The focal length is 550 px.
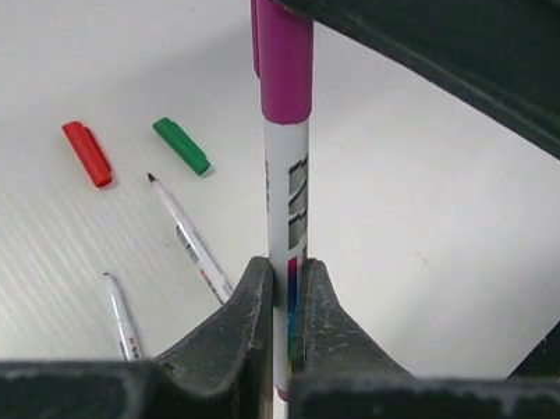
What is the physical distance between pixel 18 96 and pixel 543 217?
377mm

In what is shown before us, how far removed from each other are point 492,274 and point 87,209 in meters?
0.272

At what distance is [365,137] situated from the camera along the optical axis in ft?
1.288

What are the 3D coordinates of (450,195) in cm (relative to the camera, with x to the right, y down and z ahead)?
(12.6, -1.0, 39.4)

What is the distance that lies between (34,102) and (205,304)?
16.0 cm

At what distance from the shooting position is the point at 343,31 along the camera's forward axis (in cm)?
9.9

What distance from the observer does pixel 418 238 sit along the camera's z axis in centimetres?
37.3

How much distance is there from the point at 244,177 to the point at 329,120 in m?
0.080

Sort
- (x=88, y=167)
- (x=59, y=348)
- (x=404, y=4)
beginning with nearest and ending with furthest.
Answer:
(x=404, y=4) → (x=59, y=348) → (x=88, y=167)

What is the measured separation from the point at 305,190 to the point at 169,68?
26.8 cm

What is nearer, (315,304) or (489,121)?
(315,304)

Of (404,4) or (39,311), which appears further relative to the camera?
(39,311)

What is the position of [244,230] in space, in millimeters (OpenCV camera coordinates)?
(-22, 13, 341)

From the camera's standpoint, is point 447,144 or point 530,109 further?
point 447,144

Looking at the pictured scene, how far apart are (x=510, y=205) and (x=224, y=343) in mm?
368

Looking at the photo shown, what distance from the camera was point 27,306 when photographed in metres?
0.293

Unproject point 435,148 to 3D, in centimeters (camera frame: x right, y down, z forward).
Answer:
(11.8, -4.7, 40.6)

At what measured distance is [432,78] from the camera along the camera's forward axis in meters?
0.102

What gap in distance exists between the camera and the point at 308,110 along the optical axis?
11.7 cm

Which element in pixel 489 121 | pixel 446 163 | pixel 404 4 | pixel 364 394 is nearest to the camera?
pixel 364 394

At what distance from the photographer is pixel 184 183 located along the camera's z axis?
342mm

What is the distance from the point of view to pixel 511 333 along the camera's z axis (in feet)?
1.202

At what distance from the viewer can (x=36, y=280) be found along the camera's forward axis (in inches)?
11.78
